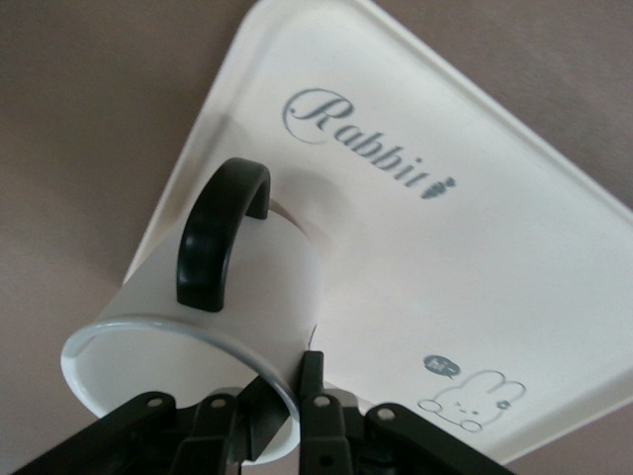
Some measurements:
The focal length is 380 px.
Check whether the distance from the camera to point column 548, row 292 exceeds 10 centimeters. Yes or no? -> Yes
